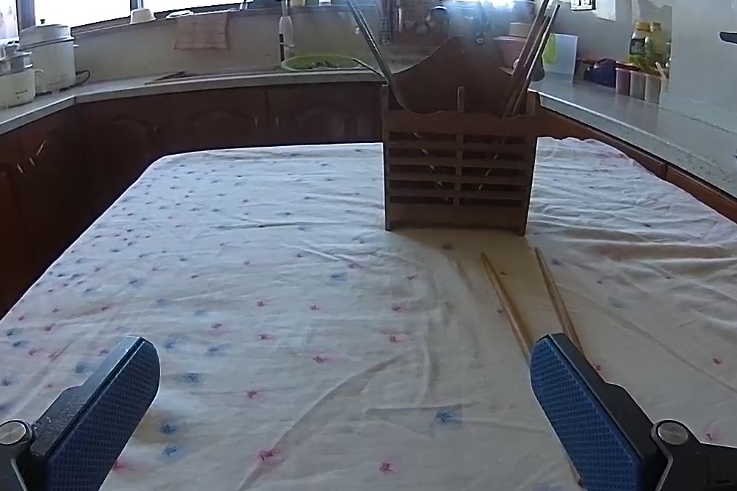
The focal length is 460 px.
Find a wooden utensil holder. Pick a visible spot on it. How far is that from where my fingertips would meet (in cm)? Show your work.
Where the fingertips would meet: at (339, 326), depth ≈ 13.1 cm
Wooden utensil holder: at (454, 168), depth ≈ 41.2 cm
Ahead = object depth - fingertip depth = 41.2 - 13.1 = 28.1 cm
Right of the fingertips ≈ 10.7 cm
Down from the fingertips ≈ -7.2 cm
Straight-line distance = sqrt(ahead^2 + right^2 + down^2) = sqrt(28.1^2 + 10.7^2 + (-7.2)^2) = 30.9 cm
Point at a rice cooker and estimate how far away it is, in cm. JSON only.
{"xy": [50, 42], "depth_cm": 152.8}
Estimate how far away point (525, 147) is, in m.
0.391
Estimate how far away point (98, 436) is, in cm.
7.2
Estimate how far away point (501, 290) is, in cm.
32.8
